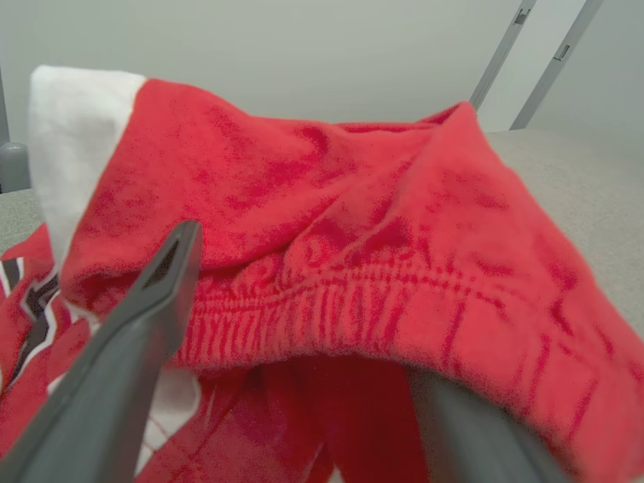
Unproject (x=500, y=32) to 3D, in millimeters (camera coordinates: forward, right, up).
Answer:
(930, 400, 470)

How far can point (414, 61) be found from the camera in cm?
82.0

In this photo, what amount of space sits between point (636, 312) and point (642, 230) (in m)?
0.191

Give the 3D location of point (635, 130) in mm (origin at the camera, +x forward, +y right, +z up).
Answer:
(833, 615, 219)

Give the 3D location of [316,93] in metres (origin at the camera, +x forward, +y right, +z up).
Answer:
(0.722, -0.011, 0.262)

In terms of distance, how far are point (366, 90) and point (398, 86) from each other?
0.297 ft

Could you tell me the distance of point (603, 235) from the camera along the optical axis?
0.457m

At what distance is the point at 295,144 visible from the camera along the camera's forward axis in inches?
5.34

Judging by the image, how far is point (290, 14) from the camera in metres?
0.583

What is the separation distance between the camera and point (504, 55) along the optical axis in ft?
3.297

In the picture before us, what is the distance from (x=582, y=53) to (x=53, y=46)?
980mm

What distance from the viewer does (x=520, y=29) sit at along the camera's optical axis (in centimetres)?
96.2

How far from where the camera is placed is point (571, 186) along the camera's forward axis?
1.811ft

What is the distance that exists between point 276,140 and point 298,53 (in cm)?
57.4

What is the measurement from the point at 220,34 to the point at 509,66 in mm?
769

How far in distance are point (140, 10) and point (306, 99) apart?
322mm

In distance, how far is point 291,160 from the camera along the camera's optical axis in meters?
0.132

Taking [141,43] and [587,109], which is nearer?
[141,43]

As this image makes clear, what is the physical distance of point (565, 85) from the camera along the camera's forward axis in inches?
36.17
